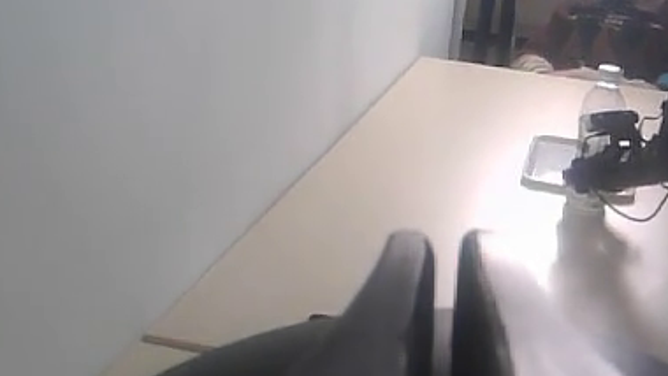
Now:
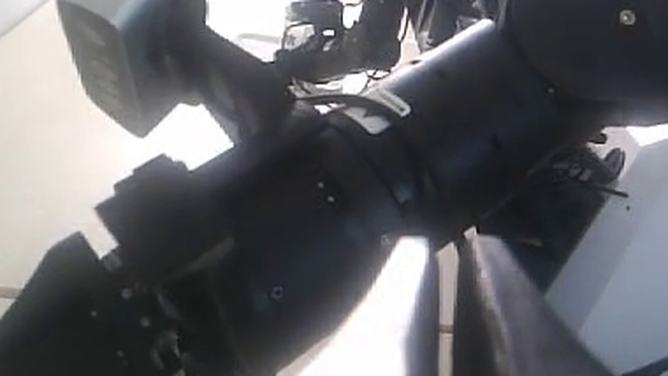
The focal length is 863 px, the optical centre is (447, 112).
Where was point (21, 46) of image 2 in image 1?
[355, 144]
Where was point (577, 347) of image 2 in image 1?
on the gripper
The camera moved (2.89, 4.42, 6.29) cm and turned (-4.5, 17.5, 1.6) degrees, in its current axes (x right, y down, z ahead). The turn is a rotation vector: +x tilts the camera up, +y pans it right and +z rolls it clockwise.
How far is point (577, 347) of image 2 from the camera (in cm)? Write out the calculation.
Match in image 1: it moves with the camera, so can't triangulate
Depth ≈ 8.7 cm
